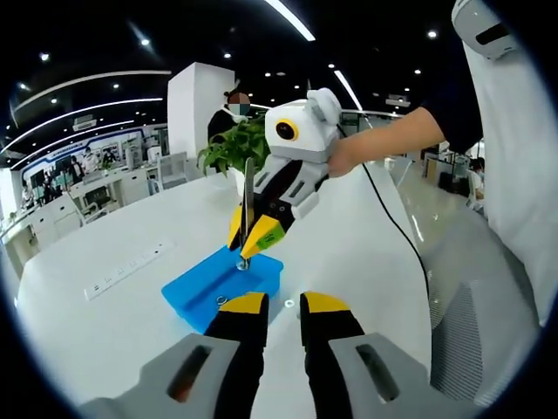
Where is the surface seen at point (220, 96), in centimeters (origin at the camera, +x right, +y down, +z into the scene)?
(-119.1, -216.2, 288.4)

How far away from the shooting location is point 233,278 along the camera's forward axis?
1.033 feet

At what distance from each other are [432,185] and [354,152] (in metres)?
5.935

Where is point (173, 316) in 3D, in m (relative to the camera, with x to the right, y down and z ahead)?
(-0.174, 0.169, 0.219)

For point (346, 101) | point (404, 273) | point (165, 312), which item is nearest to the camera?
point (165, 312)

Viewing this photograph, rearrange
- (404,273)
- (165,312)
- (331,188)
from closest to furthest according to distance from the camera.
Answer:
(165,312), (404,273), (331,188)

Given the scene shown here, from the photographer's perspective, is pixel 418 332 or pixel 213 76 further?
pixel 213 76

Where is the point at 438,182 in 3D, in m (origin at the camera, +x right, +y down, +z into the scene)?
(4.469, -0.806, 3.849)

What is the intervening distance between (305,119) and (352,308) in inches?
10.65

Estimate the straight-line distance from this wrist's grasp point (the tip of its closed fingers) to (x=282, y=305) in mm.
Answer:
172

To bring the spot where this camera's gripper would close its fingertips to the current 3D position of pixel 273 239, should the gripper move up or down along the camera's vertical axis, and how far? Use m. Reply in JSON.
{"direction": "up", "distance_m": 0.029}

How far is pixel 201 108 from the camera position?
2.642 m

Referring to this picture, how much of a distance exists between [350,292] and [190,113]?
335.9 cm

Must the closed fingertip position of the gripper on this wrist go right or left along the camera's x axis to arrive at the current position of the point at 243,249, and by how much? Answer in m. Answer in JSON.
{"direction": "left", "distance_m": 0.041}

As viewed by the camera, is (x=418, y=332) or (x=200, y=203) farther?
(x=200, y=203)

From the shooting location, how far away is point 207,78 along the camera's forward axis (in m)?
2.502

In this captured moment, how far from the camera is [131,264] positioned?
31.7cm

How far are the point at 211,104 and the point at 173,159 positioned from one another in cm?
141.8

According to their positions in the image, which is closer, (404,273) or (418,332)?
(418,332)

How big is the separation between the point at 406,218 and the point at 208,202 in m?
0.743

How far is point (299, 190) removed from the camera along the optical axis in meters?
0.191

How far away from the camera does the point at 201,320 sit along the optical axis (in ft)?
0.723

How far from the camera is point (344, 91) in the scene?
13.909 ft

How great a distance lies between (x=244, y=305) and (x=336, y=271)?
0.899 feet

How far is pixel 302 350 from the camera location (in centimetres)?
18.5

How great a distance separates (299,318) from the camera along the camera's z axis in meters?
0.237

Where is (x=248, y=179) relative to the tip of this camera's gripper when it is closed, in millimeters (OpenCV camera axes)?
(-36, -88, 56)
